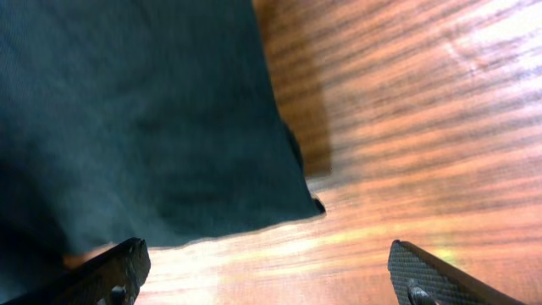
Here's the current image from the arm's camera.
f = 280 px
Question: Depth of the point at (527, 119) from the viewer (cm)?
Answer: 7.7cm

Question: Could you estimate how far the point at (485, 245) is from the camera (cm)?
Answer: 11.8cm

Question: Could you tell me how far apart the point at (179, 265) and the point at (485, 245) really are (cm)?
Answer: 16.4cm

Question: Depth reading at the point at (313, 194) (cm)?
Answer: 11.1cm

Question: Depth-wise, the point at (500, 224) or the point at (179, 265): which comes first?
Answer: the point at (500, 224)

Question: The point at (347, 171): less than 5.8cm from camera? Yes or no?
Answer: no

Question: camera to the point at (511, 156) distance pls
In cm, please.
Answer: 8.6cm

